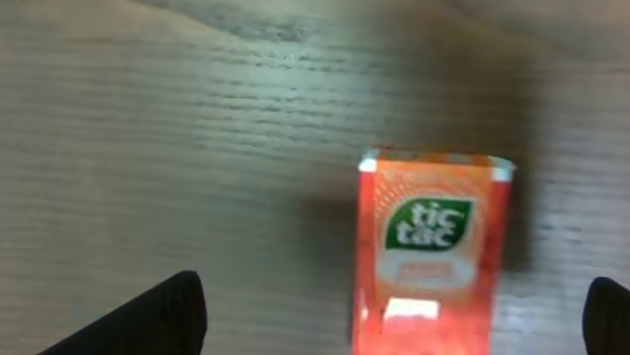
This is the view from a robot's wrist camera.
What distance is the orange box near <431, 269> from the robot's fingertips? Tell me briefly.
The separation between the fingertips and the orange box near <431, 269> measures 2.9 centimetres.
